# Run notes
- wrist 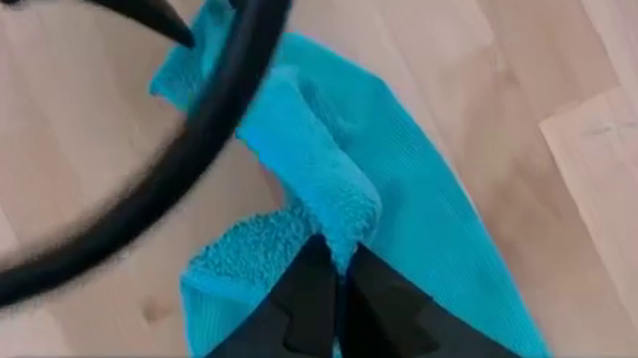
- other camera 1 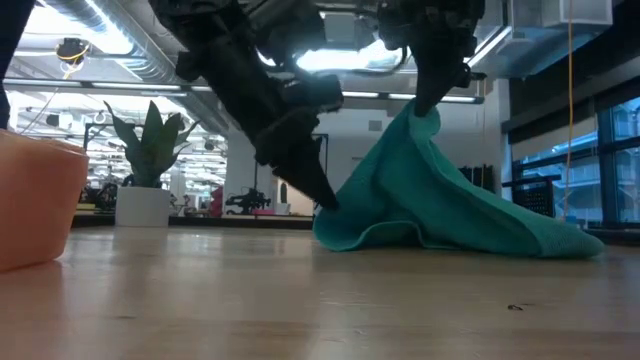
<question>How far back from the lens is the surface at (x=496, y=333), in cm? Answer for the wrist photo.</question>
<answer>24.6</answer>
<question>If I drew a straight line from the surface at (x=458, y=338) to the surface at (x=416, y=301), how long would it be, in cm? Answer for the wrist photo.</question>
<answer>1.2</answer>
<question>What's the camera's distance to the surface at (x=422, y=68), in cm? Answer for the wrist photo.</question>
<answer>24.9</answer>
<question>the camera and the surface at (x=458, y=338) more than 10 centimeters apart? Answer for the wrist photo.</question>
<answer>no</answer>
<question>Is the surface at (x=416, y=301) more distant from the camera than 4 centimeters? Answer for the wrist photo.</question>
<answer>yes</answer>
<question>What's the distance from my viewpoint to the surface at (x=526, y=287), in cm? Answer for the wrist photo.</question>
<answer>25.3</answer>
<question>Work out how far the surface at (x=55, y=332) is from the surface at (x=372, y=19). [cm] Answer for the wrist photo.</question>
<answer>23.9</answer>
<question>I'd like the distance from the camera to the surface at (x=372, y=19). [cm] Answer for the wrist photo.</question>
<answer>24.9</answer>
